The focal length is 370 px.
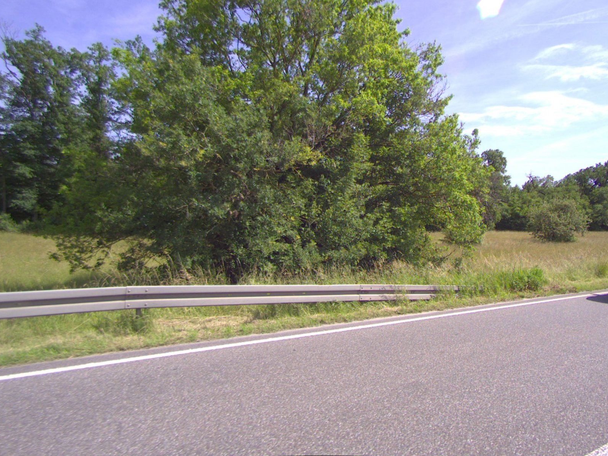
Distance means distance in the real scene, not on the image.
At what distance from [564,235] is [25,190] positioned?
6347 cm

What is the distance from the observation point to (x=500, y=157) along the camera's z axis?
244ft

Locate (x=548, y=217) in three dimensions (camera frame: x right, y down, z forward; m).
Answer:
(29.39, -1.21, 43.36)

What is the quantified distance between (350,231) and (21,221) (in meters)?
45.6

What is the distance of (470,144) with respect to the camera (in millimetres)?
13735

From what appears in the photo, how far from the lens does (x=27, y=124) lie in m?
43.0

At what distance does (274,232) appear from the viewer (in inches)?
432

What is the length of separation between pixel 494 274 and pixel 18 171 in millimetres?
49237

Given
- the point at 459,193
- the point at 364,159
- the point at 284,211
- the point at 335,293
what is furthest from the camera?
the point at 364,159

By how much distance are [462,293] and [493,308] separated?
99 cm

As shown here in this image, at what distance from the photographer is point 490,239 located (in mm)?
39870

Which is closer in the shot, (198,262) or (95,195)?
(198,262)

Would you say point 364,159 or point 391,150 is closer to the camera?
point 391,150

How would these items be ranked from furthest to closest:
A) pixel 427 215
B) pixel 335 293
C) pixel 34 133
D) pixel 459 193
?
pixel 34 133
pixel 427 215
pixel 459 193
pixel 335 293

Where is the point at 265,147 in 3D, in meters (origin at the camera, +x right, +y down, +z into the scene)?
(-0.90, -1.82, 8.91)

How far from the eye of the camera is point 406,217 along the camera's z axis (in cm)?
1411

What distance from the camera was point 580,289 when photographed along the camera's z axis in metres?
9.87

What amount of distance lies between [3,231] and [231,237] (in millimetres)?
37869

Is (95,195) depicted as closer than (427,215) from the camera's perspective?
Yes

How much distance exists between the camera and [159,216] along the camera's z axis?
11066mm

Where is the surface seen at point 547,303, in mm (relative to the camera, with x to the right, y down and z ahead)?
(5308, 1593, 7865)

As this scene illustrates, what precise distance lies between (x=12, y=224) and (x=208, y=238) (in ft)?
136

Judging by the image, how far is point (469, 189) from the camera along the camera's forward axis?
13.8 metres
